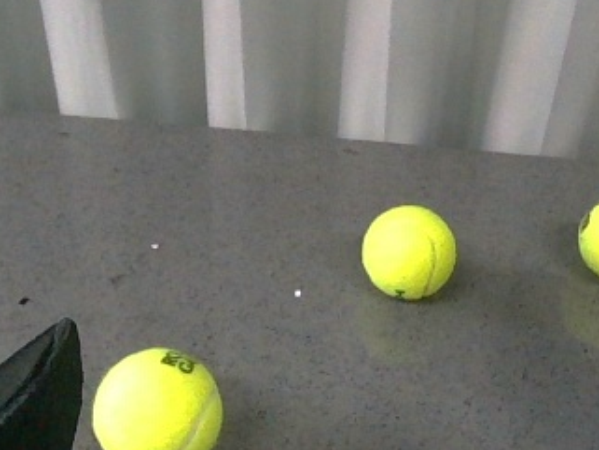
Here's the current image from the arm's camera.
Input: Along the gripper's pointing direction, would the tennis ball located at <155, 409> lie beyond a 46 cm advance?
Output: Nope
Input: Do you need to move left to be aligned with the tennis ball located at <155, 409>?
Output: Yep
